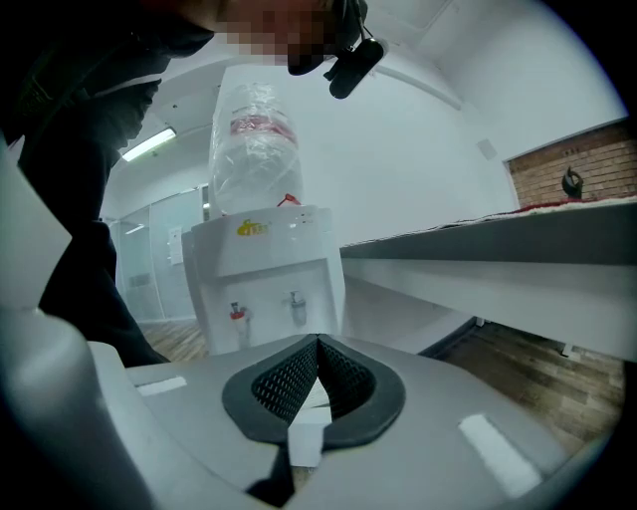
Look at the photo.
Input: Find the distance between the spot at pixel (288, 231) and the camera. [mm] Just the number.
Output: 240
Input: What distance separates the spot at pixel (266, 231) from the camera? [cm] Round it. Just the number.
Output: 23
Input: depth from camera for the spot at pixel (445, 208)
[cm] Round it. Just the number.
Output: 70
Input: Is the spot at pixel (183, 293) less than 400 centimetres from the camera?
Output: Yes.
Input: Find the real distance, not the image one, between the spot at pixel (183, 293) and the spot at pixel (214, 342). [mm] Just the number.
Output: 2817
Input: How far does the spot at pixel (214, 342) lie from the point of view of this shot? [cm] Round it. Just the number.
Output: 23
